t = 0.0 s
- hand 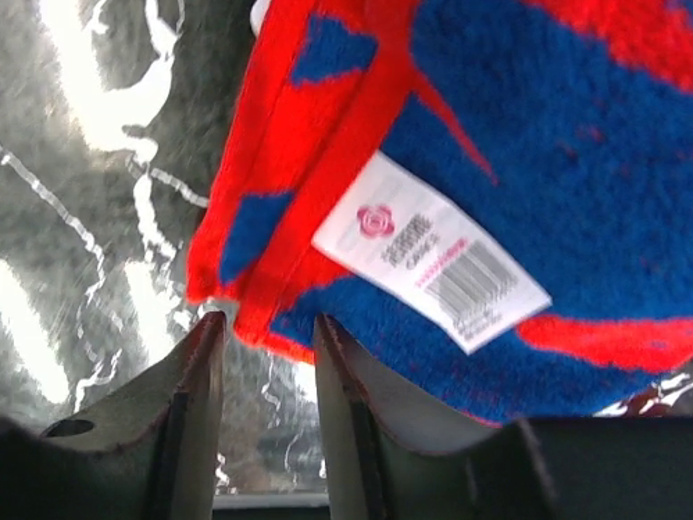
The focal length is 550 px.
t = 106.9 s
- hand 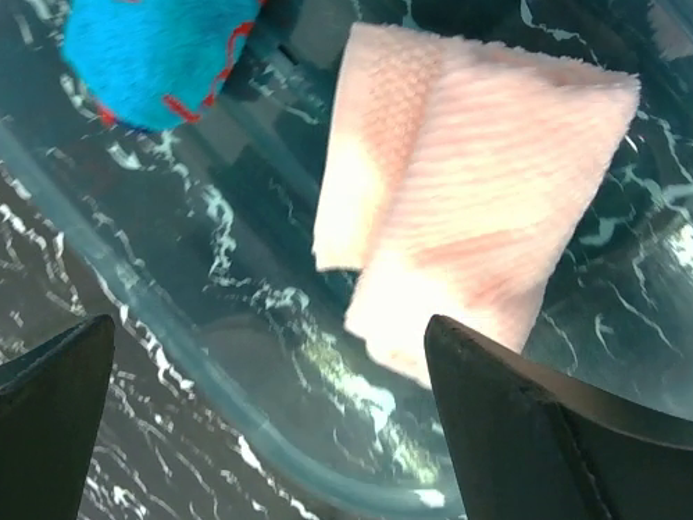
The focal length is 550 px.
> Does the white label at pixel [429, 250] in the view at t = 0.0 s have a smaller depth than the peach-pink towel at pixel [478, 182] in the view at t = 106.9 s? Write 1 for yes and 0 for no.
1
